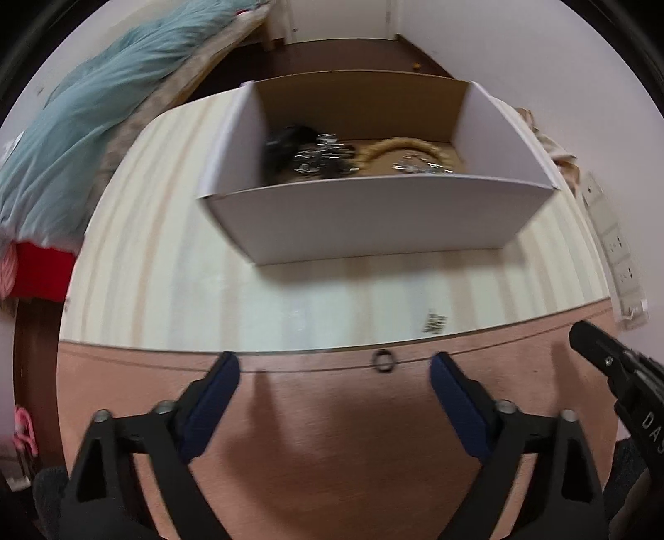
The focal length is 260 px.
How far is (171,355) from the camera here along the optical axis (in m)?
0.139

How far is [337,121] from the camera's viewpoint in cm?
17.6

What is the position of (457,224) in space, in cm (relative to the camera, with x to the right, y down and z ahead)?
(6.8, -3.2, 12.6)

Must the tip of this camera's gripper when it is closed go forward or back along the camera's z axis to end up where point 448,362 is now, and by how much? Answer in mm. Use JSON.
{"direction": "back", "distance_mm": 35}

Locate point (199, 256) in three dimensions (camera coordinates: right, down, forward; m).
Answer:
(-0.096, -0.018, 0.164)

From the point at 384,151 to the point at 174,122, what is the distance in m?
0.286

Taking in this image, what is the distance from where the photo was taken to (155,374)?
0.439 ft

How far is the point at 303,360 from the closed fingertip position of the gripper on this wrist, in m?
0.020

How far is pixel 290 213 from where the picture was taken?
0.109 meters

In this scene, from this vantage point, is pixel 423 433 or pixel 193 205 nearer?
pixel 423 433

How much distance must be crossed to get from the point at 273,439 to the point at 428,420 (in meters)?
0.087

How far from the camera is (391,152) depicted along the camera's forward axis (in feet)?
0.620

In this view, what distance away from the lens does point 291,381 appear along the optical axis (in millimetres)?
133

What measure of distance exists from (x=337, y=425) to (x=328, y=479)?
1.36 inches

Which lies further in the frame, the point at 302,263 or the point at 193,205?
the point at 193,205

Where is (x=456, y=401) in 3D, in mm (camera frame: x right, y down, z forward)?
(46, 44, 79)

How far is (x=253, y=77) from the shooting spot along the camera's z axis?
3.720 ft

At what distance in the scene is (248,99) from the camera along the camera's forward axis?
0.132m

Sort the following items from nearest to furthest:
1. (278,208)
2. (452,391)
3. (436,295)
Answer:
(452,391) → (278,208) → (436,295)

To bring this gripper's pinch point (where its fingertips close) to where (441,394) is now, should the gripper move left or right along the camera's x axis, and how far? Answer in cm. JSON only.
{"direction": "right", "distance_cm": 4.6}

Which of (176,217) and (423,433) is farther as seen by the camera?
(176,217)

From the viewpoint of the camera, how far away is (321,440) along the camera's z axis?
120 mm

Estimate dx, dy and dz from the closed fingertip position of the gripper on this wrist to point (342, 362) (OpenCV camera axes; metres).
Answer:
(0.005, 0.010, 0.005)

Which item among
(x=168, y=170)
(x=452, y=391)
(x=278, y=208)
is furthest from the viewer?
(x=168, y=170)

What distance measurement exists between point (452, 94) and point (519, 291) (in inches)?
6.37

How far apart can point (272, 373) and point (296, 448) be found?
0.150 ft

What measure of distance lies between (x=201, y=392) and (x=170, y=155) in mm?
263
